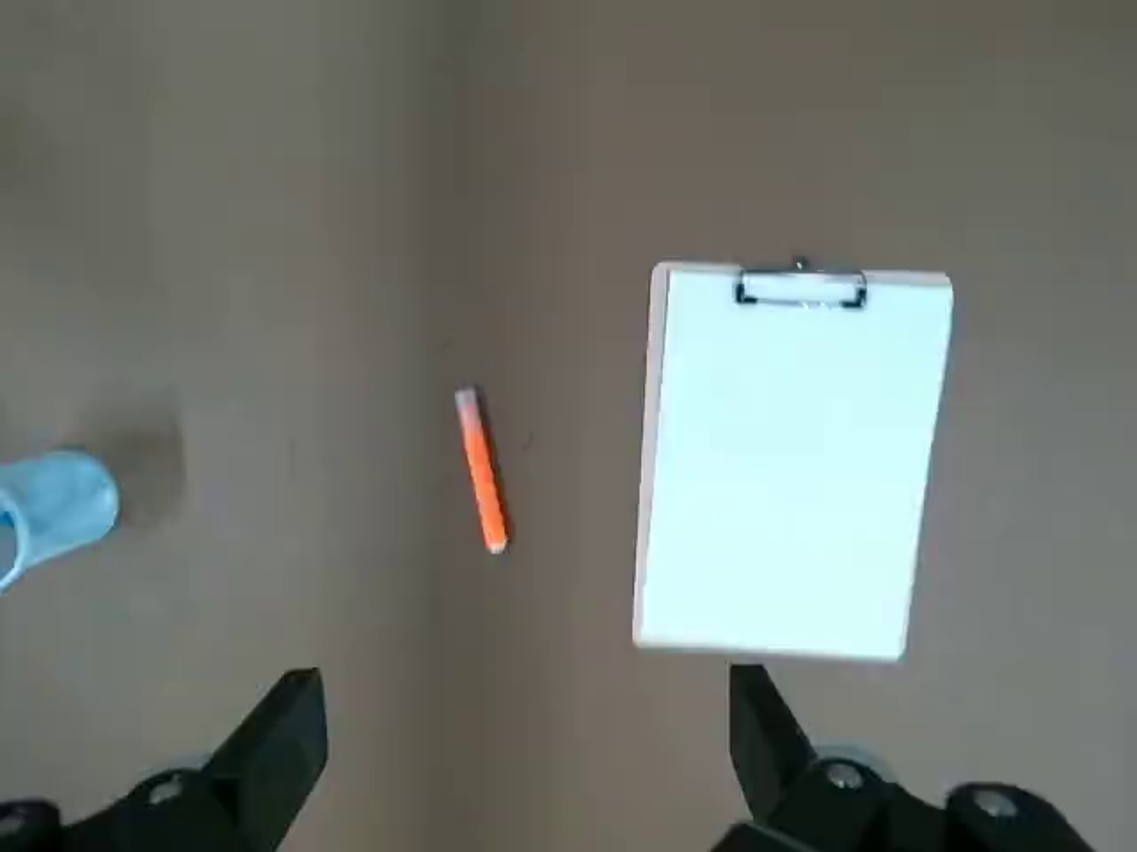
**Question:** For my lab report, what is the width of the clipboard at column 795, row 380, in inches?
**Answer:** 8.7 in

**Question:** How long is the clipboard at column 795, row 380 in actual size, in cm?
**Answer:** 31.4 cm

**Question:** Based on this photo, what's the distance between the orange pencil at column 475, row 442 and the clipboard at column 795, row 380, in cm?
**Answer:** 25.3 cm

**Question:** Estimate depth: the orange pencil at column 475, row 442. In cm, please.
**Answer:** 54.5 cm

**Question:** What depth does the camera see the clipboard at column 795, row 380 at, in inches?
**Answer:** 20.8 in

